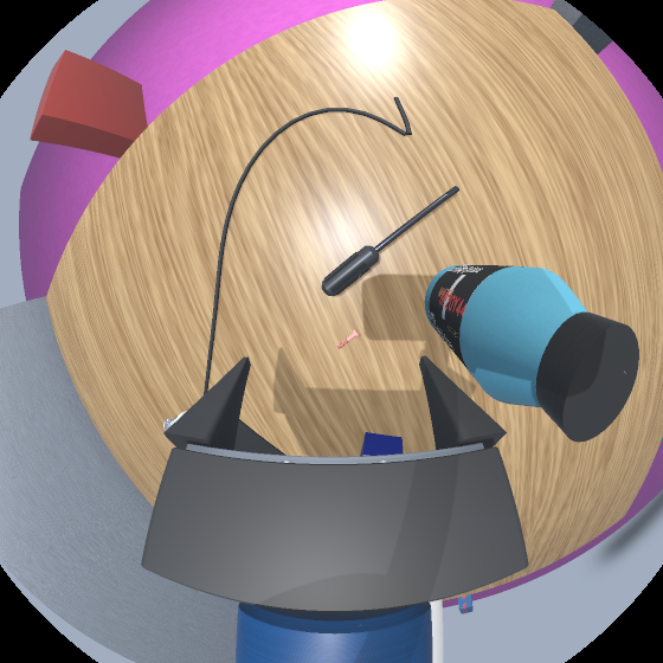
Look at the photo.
Prompt: Depth reading at the bolt at (348, 339) (centimetres)? Number only.
Response: 16.7

Prompt: For alignment with the bottle at (535, 343), would you move the gripper left or right?
Response: right

Prompt: What is the current distance between the fingertips and the screwdriver at (371, 255) (centimetres)? Number only.
Response: 6.5

Prompt: How far apart are the fingertips and point (231, 359) (centimetres)? Number only.
Response: 10.0

Prompt: Is 20 cm more than the distance from the fingertips to point (448, 263)? Reply YES or NO.
Response: YES

Prompt: Should the hand be moved left or right to match up with point (381, 107)?
Response: right

Prompt: aligned with the bolt at (348, 339) within 3.1 cm? Reply YES or NO.
Response: YES

Prompt: How far forward, along the gripper's axis, is point (381, 107) from the tips of the jaws (centimetres)? Number only.
Response: 9.8

